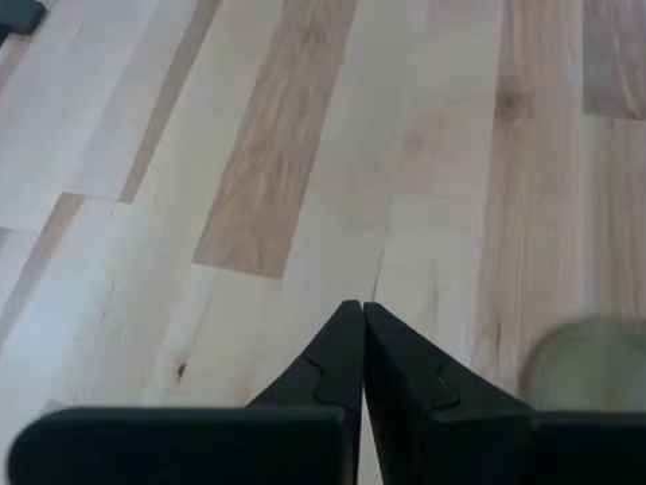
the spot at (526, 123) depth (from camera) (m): 0.220
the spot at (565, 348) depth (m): 0.175
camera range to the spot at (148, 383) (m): 0.188
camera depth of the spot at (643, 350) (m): 0.172
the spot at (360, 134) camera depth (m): 0.228
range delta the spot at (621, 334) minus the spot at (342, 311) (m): 0.079
